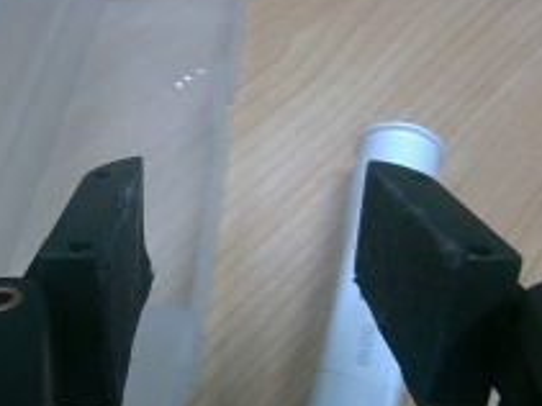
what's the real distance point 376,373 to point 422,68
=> Approx. 5.1 inches
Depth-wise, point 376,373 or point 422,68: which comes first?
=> Point 376,373
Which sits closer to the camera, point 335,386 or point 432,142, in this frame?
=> Point 335,386
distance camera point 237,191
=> Approx. 7.6 inches
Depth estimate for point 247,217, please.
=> Approx. 7.3 inches
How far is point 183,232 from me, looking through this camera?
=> Approx. 7.2 inches
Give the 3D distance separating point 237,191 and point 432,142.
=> Approx. 2.5 inches
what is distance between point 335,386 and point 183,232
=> Approx. 2.9 inches
